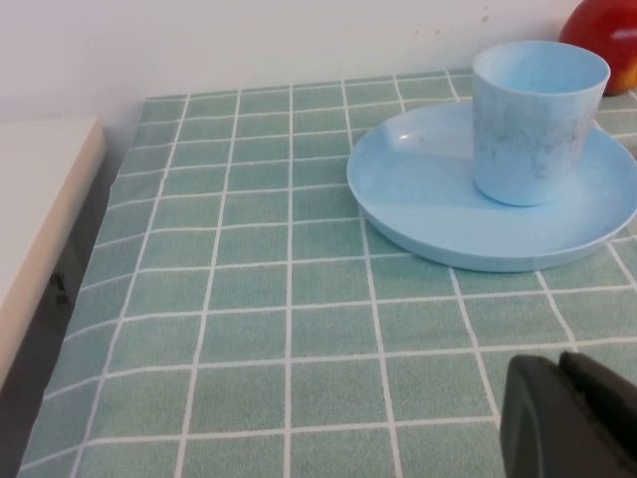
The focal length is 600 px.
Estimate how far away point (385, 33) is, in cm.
45.6
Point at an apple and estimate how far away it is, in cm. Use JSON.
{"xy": [606, 41], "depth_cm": 39.5}
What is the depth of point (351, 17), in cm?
44.8
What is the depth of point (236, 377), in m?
0.255
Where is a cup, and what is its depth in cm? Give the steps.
Pixel: (537, 119)
Opposite edges: (538, 204), (542, 41)
Span in the image = √((542 − 538)² + (204 − 41)²) = 163 px
Real span ≈ 8.8 cm
Depth = focal length × real span ÷ span in the image = 600 × 8.8 ÷ 163 = 32.4 cm
